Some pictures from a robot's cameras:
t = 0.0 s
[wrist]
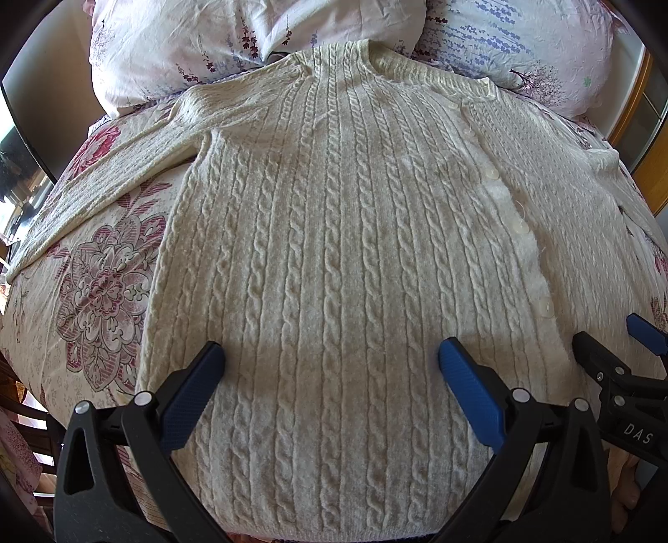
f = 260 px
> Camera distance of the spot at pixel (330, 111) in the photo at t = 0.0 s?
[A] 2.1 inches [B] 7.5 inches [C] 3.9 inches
B
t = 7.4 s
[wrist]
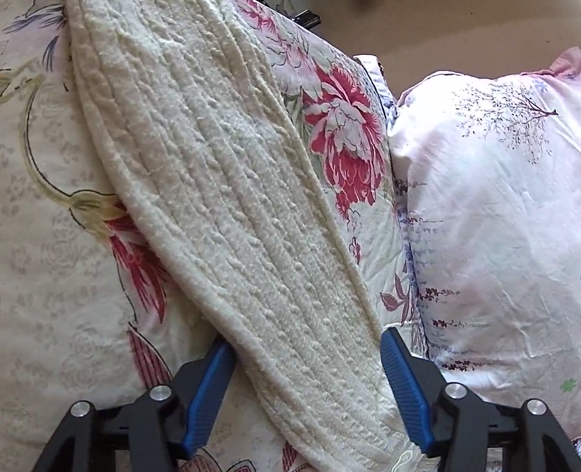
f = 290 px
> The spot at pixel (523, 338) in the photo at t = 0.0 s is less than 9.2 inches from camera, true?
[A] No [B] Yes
B
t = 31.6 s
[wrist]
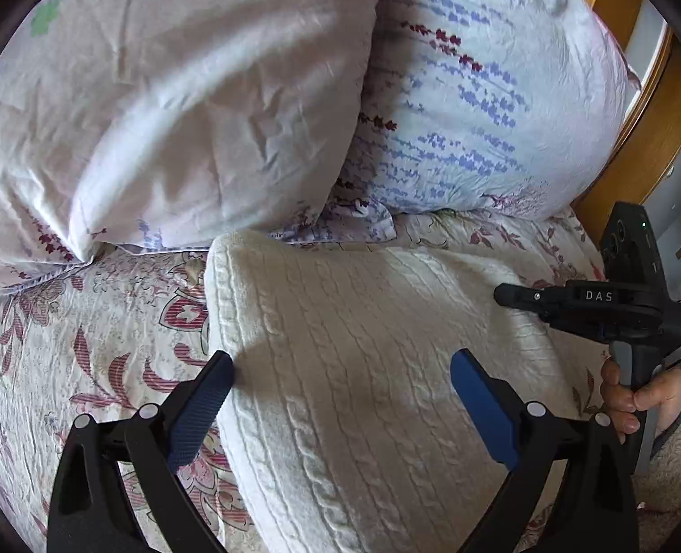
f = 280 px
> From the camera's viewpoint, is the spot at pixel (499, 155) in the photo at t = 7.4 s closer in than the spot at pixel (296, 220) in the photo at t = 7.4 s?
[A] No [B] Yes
A
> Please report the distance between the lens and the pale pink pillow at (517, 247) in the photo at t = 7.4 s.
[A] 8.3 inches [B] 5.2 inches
A
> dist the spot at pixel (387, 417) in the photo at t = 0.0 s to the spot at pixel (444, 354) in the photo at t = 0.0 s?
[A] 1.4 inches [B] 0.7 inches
A
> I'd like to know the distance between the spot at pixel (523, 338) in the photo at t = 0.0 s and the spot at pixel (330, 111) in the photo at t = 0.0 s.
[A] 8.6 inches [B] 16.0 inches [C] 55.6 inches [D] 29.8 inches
A
